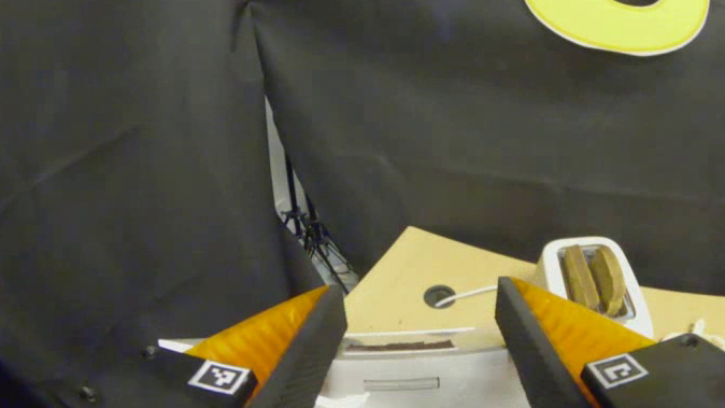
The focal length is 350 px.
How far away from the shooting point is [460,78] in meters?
0.371

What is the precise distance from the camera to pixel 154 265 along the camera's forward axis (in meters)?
0.549

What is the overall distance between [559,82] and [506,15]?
0.106 metres

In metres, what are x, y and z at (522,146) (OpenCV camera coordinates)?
(0.198, -0.075, 0.388)

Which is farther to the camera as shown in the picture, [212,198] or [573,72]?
[212,198]

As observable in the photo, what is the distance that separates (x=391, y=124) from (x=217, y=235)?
1.298ft

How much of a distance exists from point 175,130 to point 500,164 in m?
0.483

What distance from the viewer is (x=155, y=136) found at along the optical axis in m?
0.455

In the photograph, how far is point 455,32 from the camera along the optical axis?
1.104 ft

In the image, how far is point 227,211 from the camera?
1.955 ft

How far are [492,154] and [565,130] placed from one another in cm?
10.3

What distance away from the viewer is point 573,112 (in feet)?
1.069

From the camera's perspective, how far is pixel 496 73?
13.60 inches

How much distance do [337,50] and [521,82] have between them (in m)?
0.256

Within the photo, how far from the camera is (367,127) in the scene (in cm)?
48.8

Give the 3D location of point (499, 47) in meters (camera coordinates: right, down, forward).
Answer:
(0.152, -0.195, 0.323)

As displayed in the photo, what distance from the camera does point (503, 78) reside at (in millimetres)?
344

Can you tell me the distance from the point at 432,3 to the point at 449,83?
0.114 m

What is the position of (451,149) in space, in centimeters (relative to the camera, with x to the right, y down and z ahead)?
(11.9, -8.2, 44.3)

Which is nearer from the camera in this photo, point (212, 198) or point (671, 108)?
point (671, 108)
